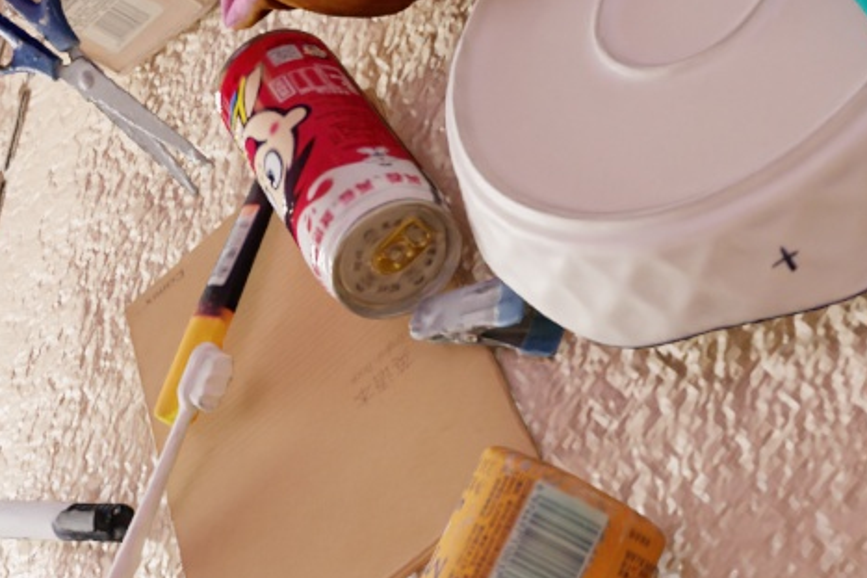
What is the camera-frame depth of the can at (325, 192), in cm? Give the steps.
Edge pixels: (242, 44), (422, 300)
Physical size across the view ≈ 11.7 cm
Size in pixels = sqrt((422 - 242)^2 + (300 - 44)^2) = 313 px
Focal length ≈ 1700 px
Depth = focal length * physical size / size in pixels = 1700 * 11.7 / 313 = 63.5 cm
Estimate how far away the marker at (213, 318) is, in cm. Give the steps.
Edge pixels: (266, 196), (165, 423)
Physical size across the view ≈ 9.9 cm
Size in pixels = sqrt((266 - 165)^2 + (423 - 196)^2) = 248 px
Depth = focal length * physical size / size in pixels = 1700 * 9.9 / 248 = 67.9 cm
